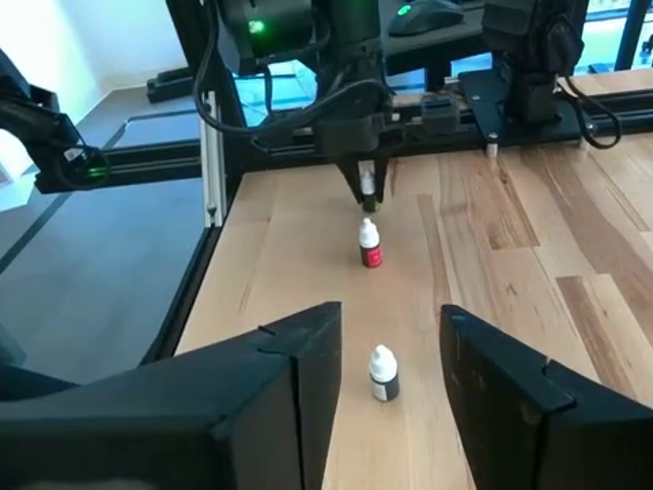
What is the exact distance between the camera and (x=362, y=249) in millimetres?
392

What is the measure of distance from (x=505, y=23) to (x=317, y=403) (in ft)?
1.62

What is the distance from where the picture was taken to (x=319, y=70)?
363 millimetres

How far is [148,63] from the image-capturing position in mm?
3408

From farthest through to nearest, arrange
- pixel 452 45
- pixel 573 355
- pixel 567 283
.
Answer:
1. pixel 452 45
2. pixel 567 283
3. pixel 573 355

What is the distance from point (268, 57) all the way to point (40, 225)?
7.517 ft

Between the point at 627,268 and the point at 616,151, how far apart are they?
0.19m

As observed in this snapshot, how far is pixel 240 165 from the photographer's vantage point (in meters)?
0.56

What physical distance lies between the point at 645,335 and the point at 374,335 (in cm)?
19.4

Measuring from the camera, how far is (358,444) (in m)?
0.28

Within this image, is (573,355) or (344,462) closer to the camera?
(344,462)

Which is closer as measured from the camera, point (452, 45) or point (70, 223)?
point (452, 45)

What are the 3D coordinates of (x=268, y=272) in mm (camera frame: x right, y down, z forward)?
(-53, 26, 419)

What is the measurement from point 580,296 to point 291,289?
0.782 feet

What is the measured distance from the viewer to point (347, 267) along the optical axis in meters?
0.41

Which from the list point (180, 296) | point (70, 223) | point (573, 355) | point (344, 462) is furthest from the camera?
point (70, 223)

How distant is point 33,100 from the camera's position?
1.754 feet

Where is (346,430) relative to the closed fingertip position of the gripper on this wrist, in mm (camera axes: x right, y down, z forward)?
(-4, 102, 180)

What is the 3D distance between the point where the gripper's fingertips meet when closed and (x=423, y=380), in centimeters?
21.7

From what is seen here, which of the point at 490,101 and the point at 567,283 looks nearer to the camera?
the point at 567,283

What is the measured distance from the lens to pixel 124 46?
131.26 inches

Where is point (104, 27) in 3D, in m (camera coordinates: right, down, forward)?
(-1.586, -1.553, 3.257)

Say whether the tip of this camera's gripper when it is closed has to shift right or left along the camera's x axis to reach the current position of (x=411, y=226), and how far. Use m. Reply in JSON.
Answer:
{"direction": "right", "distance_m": 0.067}

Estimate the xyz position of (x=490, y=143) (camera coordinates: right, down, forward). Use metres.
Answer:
(0.189, -0.116, 0.498)

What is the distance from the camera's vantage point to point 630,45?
7.029ft

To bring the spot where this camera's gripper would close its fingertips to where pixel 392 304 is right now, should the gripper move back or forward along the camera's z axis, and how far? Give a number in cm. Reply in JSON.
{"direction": "forward", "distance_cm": 25.5}

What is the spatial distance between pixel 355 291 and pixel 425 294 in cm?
5.9
